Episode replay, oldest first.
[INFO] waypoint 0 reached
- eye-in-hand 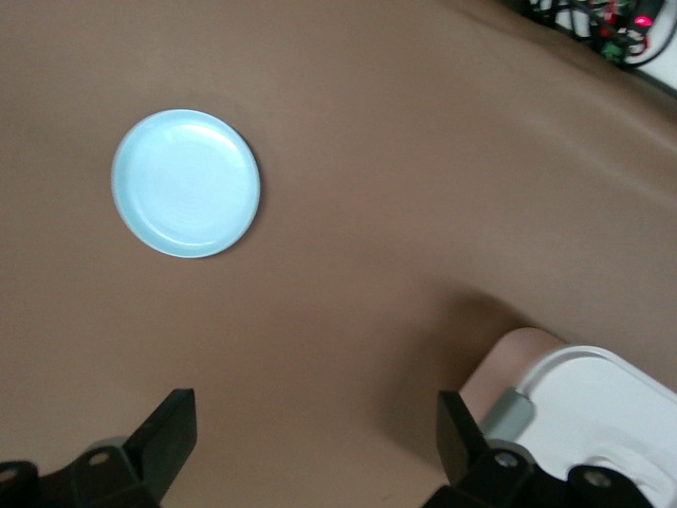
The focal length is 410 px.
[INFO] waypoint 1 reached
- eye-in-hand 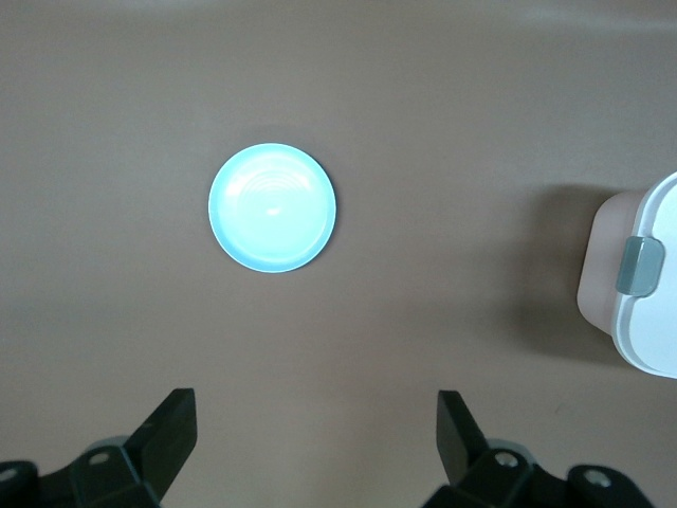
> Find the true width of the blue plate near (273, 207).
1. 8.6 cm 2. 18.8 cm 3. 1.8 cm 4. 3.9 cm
2
